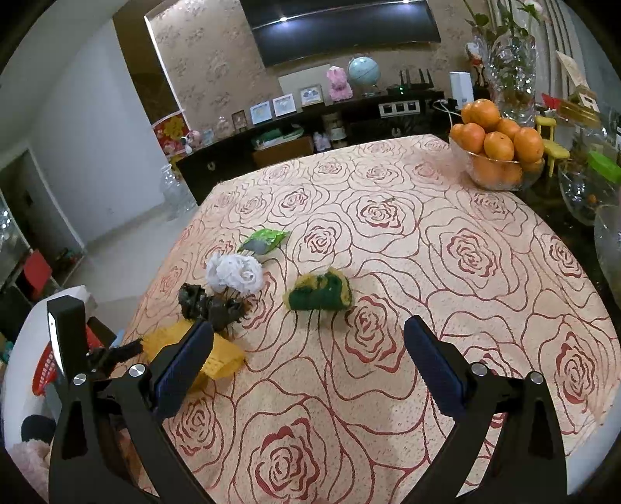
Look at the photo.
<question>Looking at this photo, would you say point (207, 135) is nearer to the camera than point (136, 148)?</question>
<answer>yes</answer>
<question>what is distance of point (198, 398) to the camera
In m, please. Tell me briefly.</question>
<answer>Around 0.19 m.</answer>
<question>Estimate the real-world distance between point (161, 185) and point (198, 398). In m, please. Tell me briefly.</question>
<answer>About 1.98 m, straight-line.</answer>
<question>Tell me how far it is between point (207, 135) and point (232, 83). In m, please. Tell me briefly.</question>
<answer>About 0.48 m, straight-line.</answer>
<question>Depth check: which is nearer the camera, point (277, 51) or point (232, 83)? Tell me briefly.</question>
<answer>It looks like point (277, 51) is nearer.</answer>
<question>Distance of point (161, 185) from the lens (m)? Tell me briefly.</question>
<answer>Approximately 1.66 m.</answer>
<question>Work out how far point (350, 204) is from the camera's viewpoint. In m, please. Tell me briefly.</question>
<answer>About 0.37 m.</answer>
